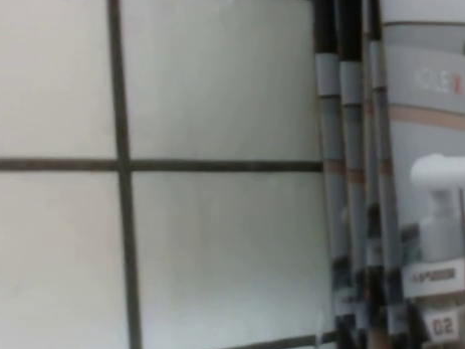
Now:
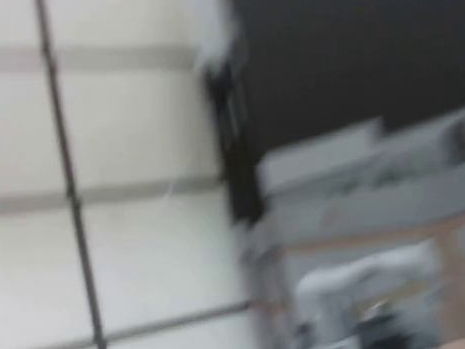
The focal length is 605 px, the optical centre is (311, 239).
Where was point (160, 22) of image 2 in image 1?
out of view
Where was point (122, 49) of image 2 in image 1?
out of view
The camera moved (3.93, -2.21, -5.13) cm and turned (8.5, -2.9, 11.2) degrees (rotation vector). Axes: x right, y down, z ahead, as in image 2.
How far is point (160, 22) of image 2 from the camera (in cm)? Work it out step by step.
In image 1: out of view, so can't triangulate
Depth by eye ≈ 26.2 cm
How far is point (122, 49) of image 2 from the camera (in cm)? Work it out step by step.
In image 1: out of view, so can't triangulate
Depth by eye ≈ 25.0 cm
